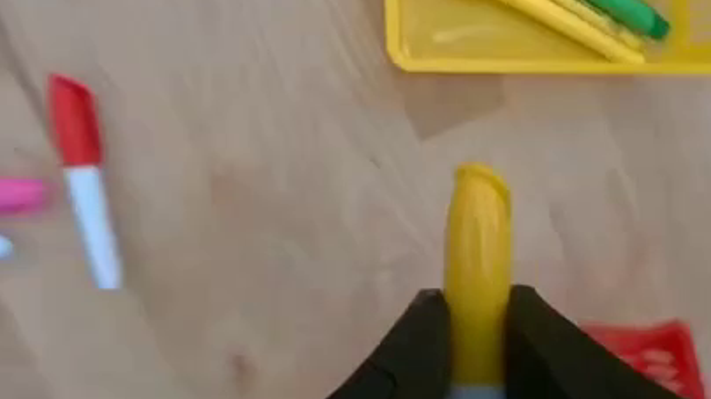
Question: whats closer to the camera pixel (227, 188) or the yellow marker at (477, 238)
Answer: The yellow marker at (477, 238)

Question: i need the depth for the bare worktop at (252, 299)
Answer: ~10.2 inches

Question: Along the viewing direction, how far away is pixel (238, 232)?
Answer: ~10.1 inches

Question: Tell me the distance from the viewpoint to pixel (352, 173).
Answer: ~10.4 inches

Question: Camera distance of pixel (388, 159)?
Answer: ~10.5 inches

